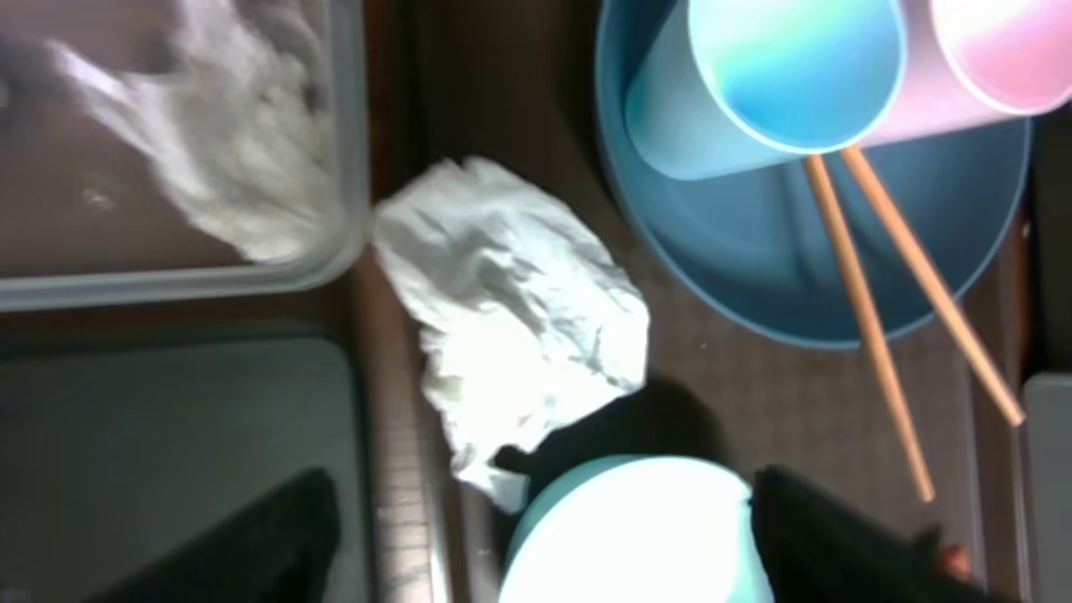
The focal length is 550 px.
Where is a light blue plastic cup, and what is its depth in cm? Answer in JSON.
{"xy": [764, 86], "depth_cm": 21.3}
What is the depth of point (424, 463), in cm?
22.6
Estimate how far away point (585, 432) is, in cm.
24.2
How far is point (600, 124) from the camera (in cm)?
19.4
